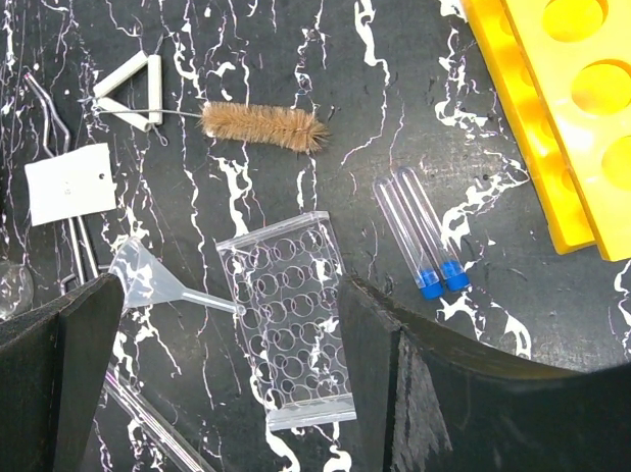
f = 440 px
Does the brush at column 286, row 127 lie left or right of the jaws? right
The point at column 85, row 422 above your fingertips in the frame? No
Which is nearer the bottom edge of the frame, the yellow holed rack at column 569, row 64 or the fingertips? The fingertips
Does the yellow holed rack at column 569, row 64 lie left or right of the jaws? right
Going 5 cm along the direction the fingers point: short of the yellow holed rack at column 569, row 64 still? Yes
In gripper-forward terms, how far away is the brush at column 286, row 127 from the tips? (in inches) 6.5
